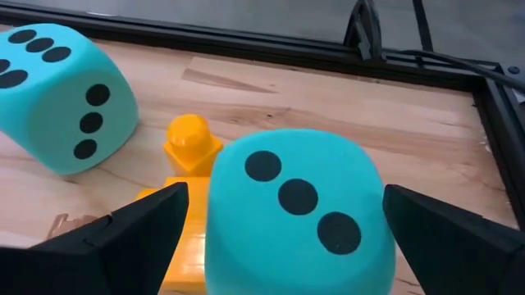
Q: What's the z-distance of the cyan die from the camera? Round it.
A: 0.11 m
